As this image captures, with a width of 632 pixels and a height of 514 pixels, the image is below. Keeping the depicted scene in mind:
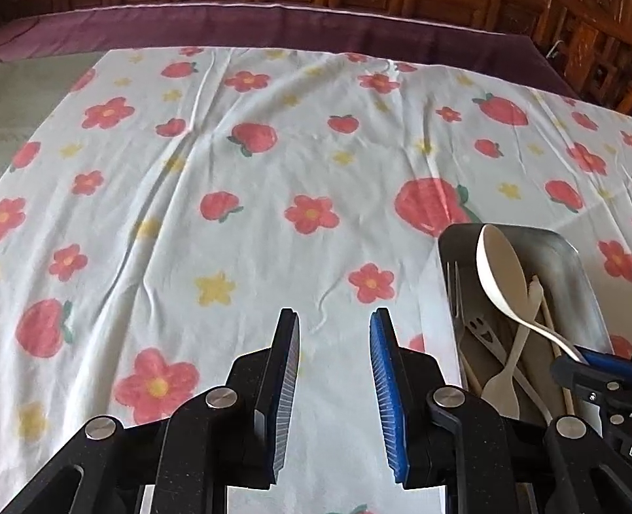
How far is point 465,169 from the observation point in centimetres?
39.7

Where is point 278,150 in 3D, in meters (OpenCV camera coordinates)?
(-0.038, -0.104, 0.388)

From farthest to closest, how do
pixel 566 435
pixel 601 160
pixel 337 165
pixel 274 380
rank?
pixel 601 160 → pixel 337 165 → pixel 274 380 → pixel 566 435

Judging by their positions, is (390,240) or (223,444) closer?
(223,444)

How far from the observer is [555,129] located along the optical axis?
475mm

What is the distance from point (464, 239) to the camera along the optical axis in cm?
28.1

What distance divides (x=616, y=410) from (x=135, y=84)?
58.2 cm

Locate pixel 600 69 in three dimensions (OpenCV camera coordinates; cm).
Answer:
(70.8, -45.3, 73.6)

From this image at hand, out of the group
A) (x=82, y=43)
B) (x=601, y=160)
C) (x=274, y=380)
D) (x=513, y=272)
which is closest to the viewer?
(x=274, y=380)

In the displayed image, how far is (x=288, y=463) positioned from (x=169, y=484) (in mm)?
179

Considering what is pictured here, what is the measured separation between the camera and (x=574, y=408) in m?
0.237

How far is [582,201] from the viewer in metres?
0.384

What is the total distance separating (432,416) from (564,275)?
0.866ft

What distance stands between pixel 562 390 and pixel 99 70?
0.667 m

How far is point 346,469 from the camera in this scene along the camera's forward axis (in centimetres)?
21.8

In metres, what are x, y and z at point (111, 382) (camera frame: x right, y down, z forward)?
(-0.136, 0.086, 0.235)

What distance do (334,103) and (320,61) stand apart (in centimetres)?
11.4

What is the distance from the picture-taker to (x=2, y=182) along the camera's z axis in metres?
0.336

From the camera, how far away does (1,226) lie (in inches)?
11.87

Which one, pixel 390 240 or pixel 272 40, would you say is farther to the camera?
pixel 272 40

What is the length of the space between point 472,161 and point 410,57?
528mm

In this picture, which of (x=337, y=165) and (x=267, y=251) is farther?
(x=337, y=165)

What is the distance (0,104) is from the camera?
430mm
